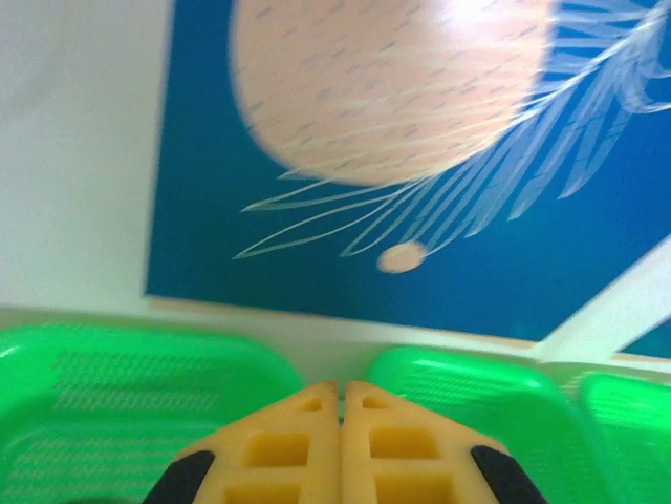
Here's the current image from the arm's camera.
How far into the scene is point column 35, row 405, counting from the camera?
Estimated at 32.7 centimeters.
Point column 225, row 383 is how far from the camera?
Around 36.5 centimeters.
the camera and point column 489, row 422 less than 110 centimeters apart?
yes
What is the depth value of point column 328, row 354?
42.2 centimeters from the camera.
